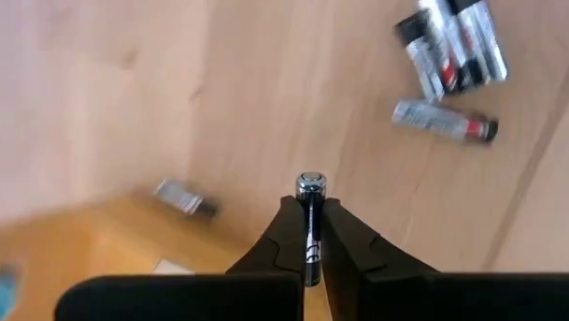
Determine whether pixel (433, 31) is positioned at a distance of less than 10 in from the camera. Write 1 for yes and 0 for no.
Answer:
1
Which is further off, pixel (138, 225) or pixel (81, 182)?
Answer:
pixel (81, 182)
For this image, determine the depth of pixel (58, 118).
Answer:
8.7 in
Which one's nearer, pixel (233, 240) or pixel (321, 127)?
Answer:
pixel (321, 127)
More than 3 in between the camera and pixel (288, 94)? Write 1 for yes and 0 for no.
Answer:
1
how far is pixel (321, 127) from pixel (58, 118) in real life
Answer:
7.5 in
